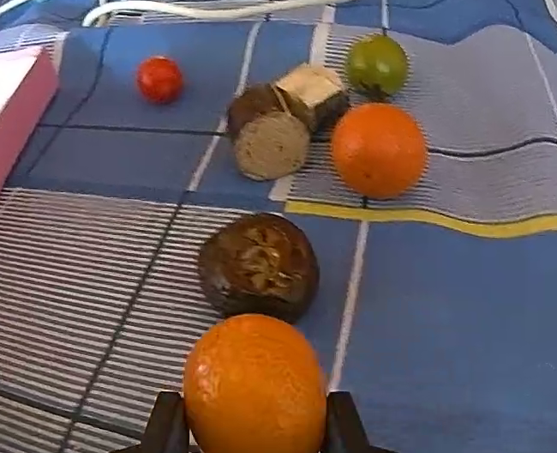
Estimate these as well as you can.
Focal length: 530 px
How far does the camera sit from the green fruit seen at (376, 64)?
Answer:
25.5 cm
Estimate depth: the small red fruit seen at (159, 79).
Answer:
27.6 cm
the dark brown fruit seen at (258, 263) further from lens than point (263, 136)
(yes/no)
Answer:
no
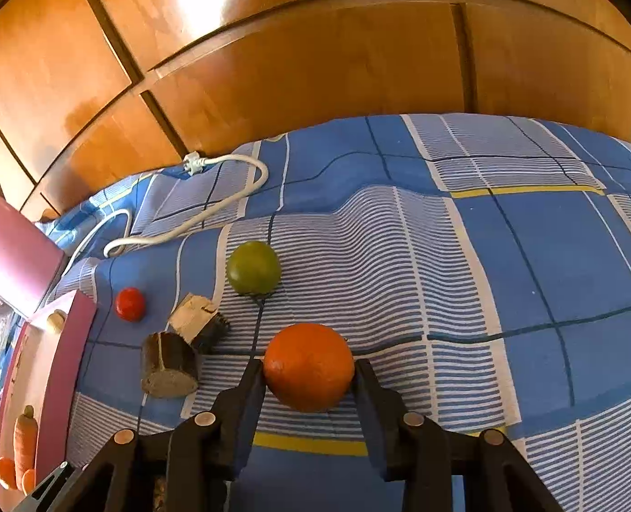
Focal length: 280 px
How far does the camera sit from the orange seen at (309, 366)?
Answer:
9.9 cm
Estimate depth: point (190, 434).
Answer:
6.1 cm
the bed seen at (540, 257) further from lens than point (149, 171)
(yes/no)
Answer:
no
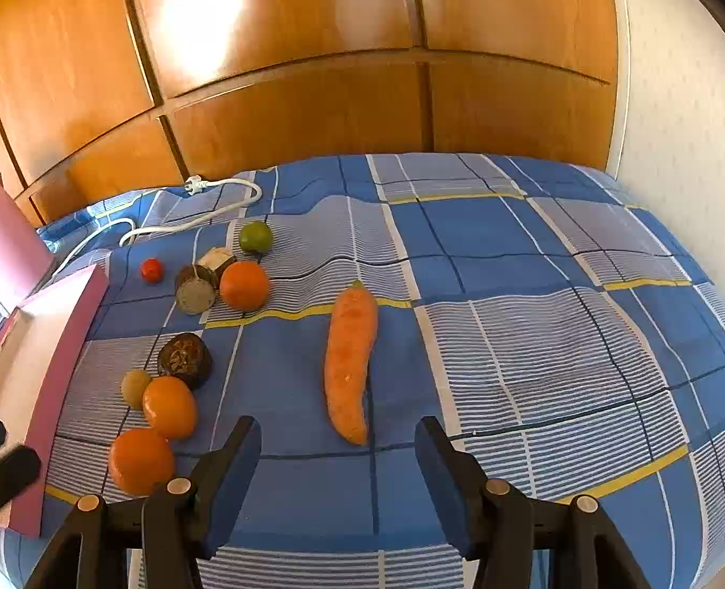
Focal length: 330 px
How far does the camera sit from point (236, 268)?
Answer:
23.0 cm
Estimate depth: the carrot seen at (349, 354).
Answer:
17.8 cm
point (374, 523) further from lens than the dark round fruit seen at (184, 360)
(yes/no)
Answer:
no
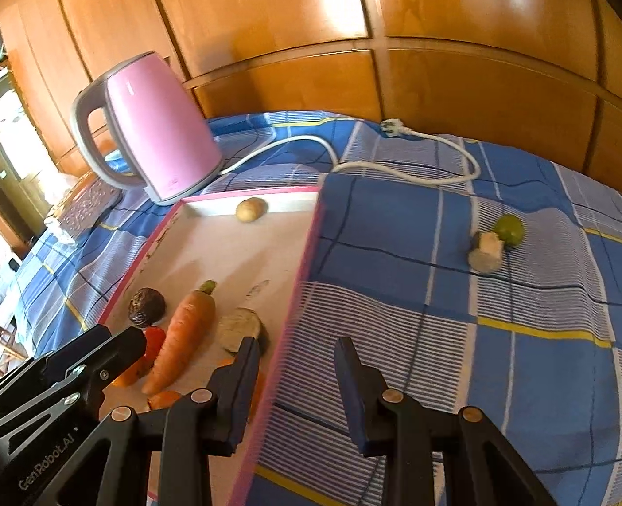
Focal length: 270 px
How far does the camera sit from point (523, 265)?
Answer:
20.0 cm
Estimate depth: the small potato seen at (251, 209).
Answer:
29.1 cm
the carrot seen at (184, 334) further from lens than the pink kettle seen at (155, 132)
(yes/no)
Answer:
no
